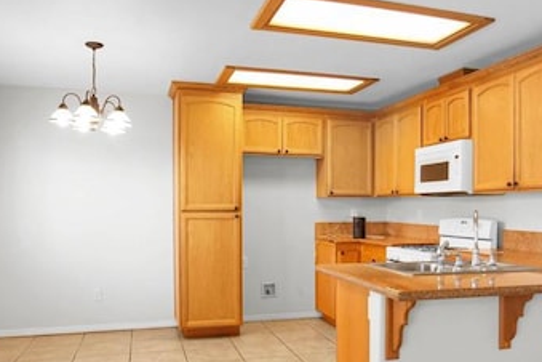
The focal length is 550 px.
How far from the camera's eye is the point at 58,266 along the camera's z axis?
218 inches

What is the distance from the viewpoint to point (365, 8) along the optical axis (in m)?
3.23

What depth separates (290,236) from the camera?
5.99 m

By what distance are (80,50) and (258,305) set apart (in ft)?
9.94

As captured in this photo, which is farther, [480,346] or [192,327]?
[192,327]

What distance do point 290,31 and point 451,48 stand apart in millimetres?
1200

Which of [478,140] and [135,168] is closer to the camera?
[478,140]

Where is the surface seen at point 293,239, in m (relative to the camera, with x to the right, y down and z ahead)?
(0.25, 0.64, 6.00)

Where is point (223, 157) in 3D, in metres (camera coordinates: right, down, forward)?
(-0.42, -0.20, 5.19)

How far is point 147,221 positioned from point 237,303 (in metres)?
1.29

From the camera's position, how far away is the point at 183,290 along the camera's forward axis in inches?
200

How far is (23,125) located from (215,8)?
300 centimetres

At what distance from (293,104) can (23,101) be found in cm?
256

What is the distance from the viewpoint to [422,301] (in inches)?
90.5

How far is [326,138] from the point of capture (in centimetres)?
573

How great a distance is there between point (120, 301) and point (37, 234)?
0.99 metres

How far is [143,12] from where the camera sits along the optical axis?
3.42m

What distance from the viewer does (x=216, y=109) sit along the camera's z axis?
521cm

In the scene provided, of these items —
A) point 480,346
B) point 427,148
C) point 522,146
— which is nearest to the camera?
point 480,346

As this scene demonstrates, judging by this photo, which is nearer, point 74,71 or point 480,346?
point 480,346

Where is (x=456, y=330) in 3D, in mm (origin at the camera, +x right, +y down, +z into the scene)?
(825, 665, 2336)

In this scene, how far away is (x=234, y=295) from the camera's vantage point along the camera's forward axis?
5.16 meters

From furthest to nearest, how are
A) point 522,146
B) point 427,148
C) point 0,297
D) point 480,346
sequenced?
point 0,297
point 427,148
point 522,146
point 480,346
